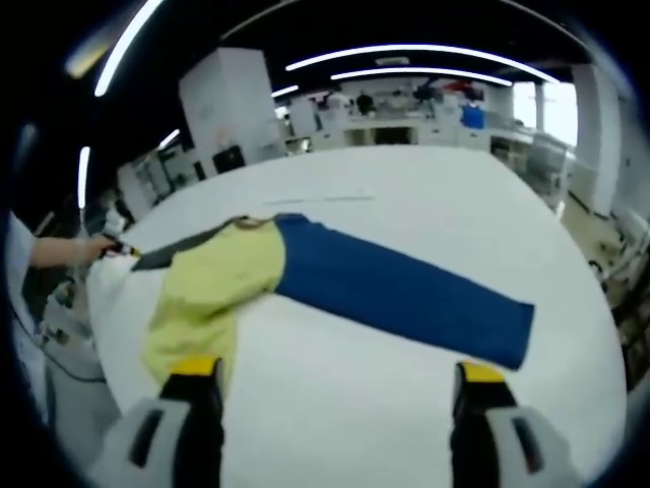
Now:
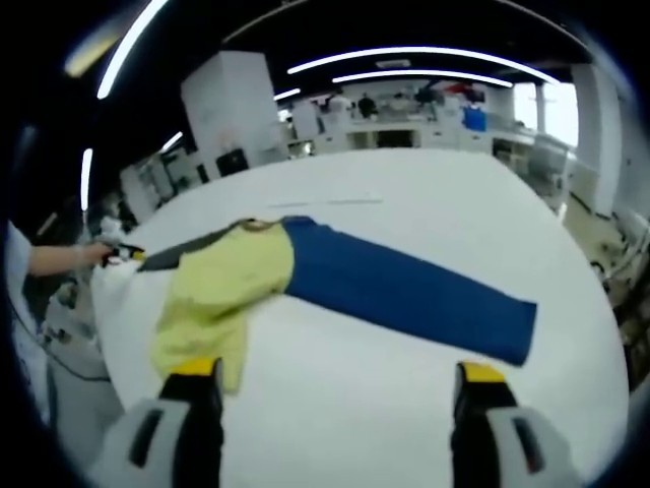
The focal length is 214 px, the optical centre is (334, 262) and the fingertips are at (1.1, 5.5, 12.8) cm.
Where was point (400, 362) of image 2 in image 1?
[393, 364]
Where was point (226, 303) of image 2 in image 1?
[217, 303]
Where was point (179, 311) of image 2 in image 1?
[171, 310]
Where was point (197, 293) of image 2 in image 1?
[189, 292]
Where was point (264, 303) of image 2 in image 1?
[253, 303]
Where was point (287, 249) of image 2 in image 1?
[280, 247]
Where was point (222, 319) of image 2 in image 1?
[214, 319]
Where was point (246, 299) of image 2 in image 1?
[235, 299]
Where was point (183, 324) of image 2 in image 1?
[175, 324]
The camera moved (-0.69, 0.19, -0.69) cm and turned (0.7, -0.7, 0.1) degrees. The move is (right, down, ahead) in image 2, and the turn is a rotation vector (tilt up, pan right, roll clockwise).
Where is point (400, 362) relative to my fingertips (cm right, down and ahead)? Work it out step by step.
Match in image 1: (393, 364)
Lens distortion: too large to triangulate
Estimated depth ≈ 17.6 cm
Right of the camera ≈ 6.1 cm
Down from the camera ≈ 9.3 cm
Offset = (right, down, depth) − fingertips = (6.1, 9.3, 17.6) − (1.1, 5.5, 12.8) = (5.0, 3.8, 4.8) cm
Between the fingers? no
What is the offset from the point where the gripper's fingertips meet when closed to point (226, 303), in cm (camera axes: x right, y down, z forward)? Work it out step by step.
Match in image 1: (217, 303)
Lens distortion: too large to triangulate
Estimated depth ≈ 24.7 cm
Right of the camera ≈ -13.9 cm
Down from the camera ≈ 5.3 cm
Offset = (right, down, depth) − fingertips = (-13.9, 5.3, 24.7) − (1.1, 5.5, 12.8) = (-15.0, -0.2, 11.9) cm
Between the fingers? no
